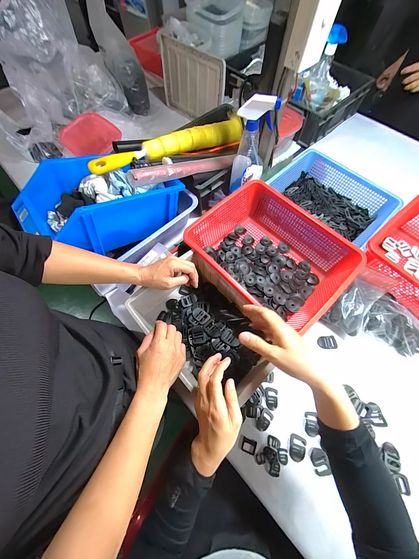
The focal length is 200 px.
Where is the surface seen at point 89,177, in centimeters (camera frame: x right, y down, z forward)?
(-28.9, -24.5, 48.3)

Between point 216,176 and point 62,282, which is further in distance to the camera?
point 216,176

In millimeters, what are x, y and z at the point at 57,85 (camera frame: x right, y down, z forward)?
(-489, -626, 648)

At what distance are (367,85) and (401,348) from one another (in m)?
0.966

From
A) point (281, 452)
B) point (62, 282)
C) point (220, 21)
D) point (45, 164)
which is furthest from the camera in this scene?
point (220, 21)

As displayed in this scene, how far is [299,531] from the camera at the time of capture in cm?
36.1

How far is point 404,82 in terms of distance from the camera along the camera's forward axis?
30.10 inches

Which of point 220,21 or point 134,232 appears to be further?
point 220,21

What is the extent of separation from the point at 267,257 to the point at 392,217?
31.5 cm

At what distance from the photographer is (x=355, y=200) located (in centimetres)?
61.3

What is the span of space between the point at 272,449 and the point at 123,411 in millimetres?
312

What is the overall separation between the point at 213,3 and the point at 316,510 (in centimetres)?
169.3

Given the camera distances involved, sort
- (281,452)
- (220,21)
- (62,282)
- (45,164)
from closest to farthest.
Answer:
(62,282) < (281,452) < (45,164) < (220,21)

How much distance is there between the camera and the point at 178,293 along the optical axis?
53.2 centimetres

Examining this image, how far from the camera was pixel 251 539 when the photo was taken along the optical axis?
1.308 feet

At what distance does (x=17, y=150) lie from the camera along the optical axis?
739 mm

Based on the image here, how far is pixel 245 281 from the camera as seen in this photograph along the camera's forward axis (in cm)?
51.9

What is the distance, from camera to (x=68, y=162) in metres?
0.469

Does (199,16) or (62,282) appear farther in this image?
(199,16)

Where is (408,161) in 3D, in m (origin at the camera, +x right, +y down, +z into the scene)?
(0.905, -0.537, 0.913)

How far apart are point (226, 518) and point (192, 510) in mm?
170

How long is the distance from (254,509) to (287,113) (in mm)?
1104

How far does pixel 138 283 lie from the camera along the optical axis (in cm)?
40.0
